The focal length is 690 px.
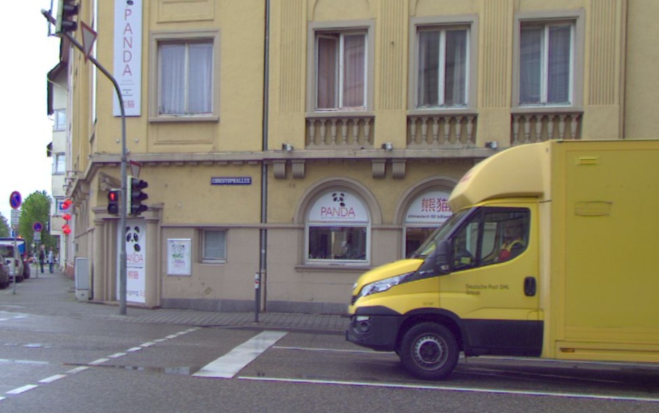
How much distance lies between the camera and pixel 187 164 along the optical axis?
17.2 metres

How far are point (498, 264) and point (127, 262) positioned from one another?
473 inches

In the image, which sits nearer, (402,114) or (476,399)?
(476,399)

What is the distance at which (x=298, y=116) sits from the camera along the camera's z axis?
1683 centimetres

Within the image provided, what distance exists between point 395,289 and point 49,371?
169 inches

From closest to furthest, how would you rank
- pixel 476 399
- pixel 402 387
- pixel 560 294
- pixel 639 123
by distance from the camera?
pixel 476 399, pixel 402 387, pixel 560 294, pixel 639 123

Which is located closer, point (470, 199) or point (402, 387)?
point (402, 387)

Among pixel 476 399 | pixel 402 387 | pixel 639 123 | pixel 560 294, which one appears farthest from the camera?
pixel 639 123

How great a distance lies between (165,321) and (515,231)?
27.0ft

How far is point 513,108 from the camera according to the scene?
16727 millimetres

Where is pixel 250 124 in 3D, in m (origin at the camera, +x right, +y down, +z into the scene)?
(-1.97, -1.92, 17.09)

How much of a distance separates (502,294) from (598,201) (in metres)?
1.45

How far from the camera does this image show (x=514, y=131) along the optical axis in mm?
16854

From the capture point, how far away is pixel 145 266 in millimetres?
17057

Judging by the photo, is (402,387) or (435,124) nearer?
(402,387)

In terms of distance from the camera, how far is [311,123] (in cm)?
1704

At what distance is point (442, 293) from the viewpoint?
8671 mm

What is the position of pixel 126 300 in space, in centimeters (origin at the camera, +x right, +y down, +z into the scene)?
(-537, 237, 1775)

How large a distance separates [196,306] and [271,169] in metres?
3.73

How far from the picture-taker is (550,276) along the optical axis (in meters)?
8.59

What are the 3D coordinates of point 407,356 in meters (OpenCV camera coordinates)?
(0.93, 1.78, 8.67)

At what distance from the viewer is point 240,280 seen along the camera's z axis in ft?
55.6

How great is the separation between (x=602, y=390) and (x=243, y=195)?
10374mm
